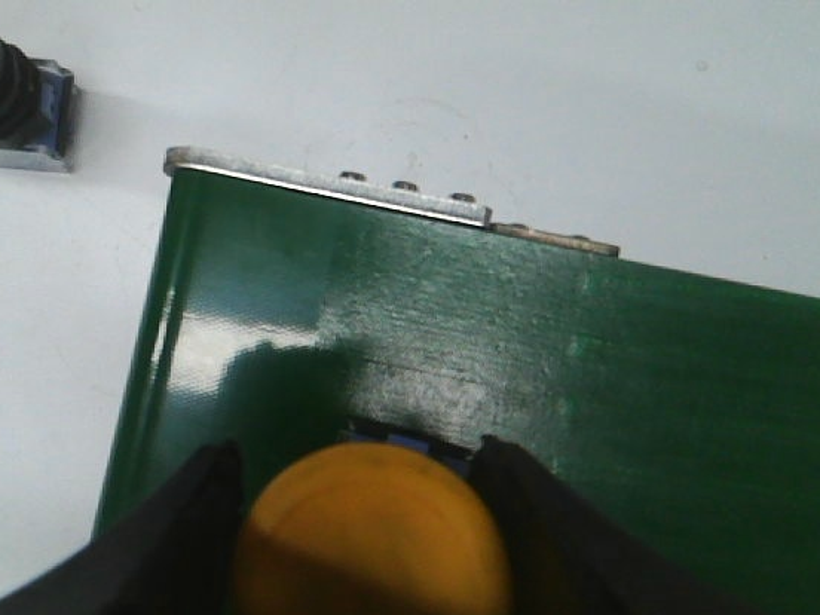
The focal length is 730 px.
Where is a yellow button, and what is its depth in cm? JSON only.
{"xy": [372, 563], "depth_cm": 10.2}
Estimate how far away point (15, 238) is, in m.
0.24
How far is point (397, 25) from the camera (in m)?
0.26
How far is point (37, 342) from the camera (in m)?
0.24
